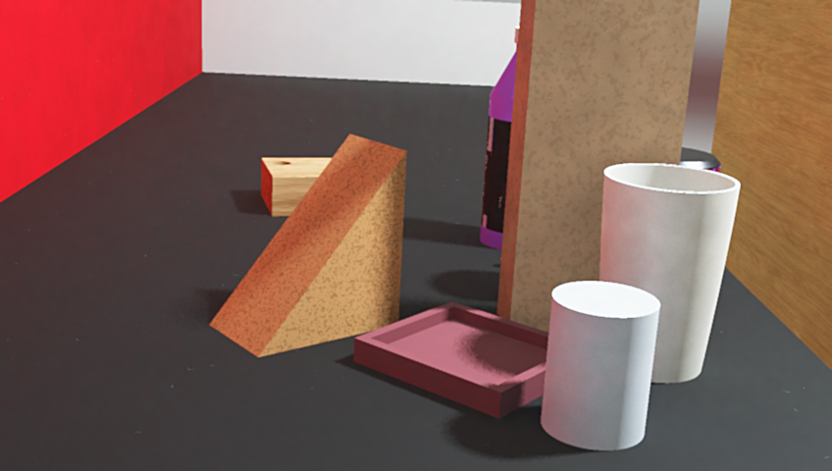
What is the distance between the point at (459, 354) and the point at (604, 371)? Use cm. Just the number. 13.2
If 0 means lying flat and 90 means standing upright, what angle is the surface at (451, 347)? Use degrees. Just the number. 0
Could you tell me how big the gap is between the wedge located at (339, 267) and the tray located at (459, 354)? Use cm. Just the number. 2.3
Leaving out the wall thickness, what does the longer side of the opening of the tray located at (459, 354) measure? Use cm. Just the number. 9.7
